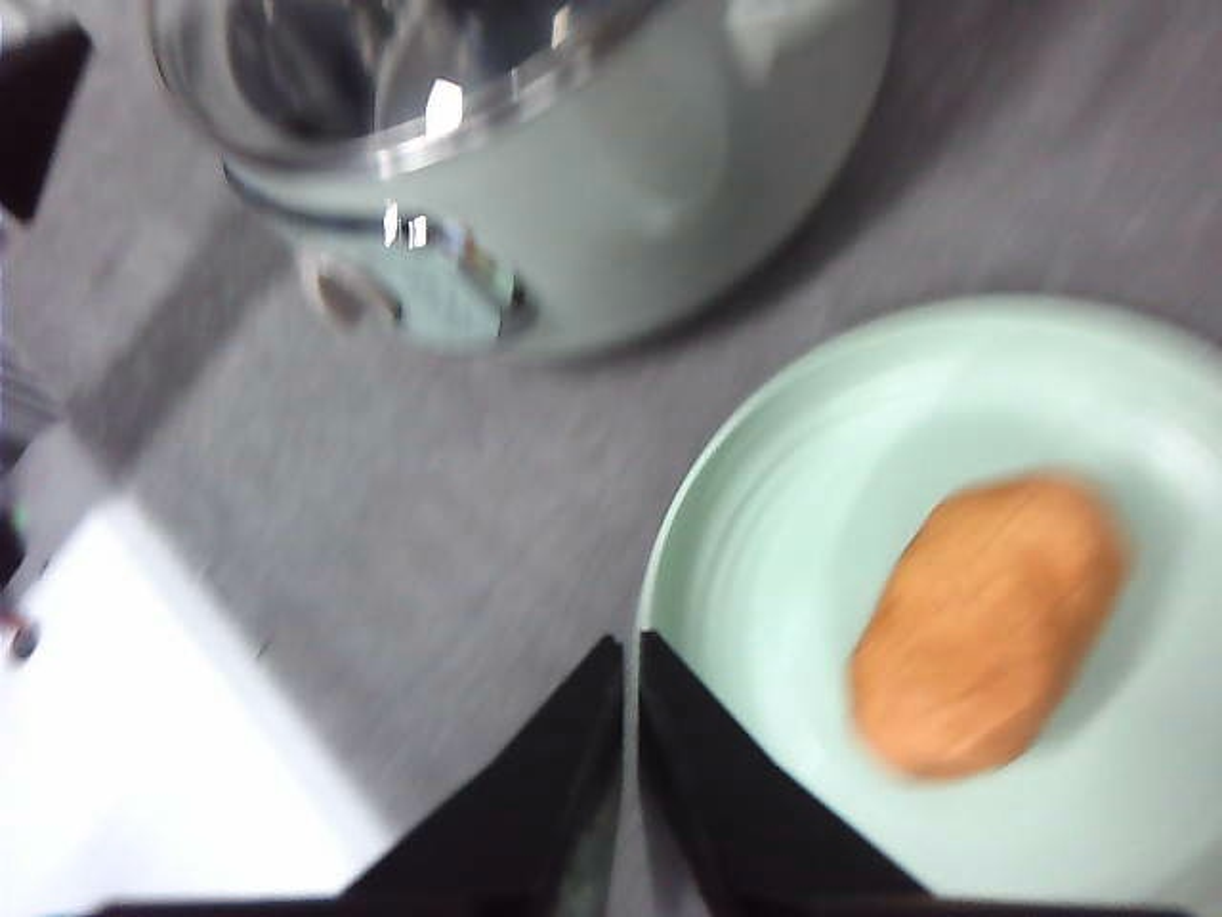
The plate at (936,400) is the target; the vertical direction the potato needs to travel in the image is up.
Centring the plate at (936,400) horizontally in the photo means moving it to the left.
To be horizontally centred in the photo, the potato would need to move left.
